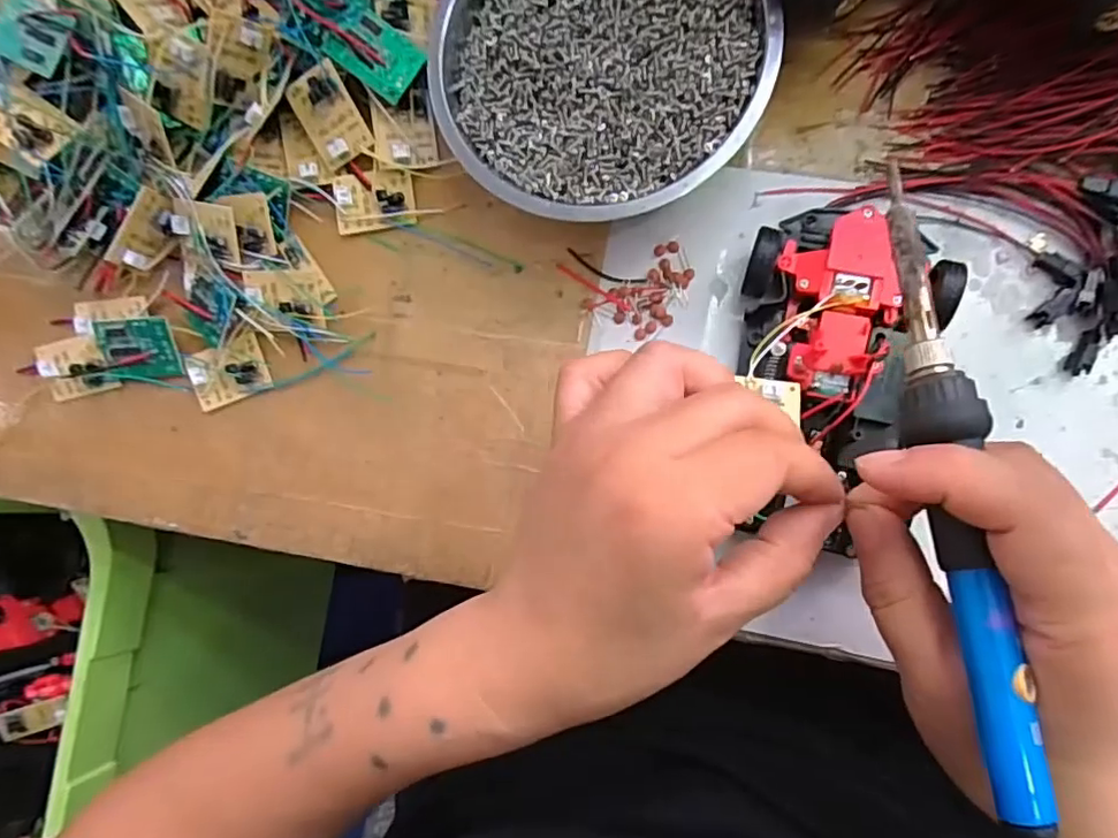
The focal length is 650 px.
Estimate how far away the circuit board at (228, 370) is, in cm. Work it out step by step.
Edges: (191, 388), (263, 355)
True size ~ 4.1 cm
Size in the image = sqrt((263 - 191)**2 + (388 - 355)**2) = 79 px
Distance from the camera = focal length * true size / size in the image = 650 * 4.1 / 79 = 33.7 cm
